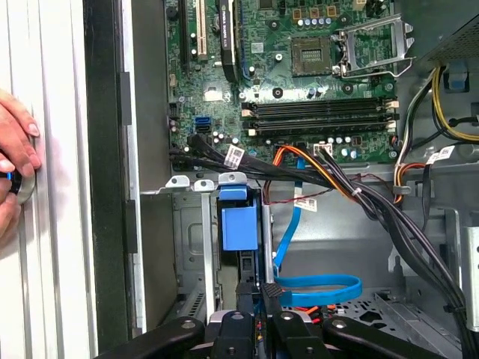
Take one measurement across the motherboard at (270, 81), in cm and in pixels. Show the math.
True span ≈ 24.5 cm
Edges: (168, 81), (394, 81)
Span in pixels = 394 - 168 = 226 px
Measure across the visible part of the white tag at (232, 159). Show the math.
True span ≈ 1.9 cm
Edges: (229, 167), (237, 147)
Span in pixels = sqrt((237 - 229)^2 + (167 - 147)^2) = 22 px
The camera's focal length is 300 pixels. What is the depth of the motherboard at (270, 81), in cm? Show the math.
Depth = focal length * true span / span in pixels = 300 * 24.5 / 226 = 32.5 cm
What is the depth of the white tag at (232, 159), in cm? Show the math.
Depth = focal length * true span / span in pixels = 300 * 1.9 / 22 = 25.9 cm
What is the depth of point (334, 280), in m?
0.208
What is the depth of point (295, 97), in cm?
32.3
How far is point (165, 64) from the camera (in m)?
0.326
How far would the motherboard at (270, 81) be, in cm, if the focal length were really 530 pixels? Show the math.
Depth = focal length * true span / span in pixels = 530 * 24.5 / 226 = 57.5 cm
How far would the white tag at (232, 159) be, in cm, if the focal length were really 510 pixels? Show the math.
Depth = focal length * true span / span in pixels = 510 * 1.9 / 22 = 44.0 cm
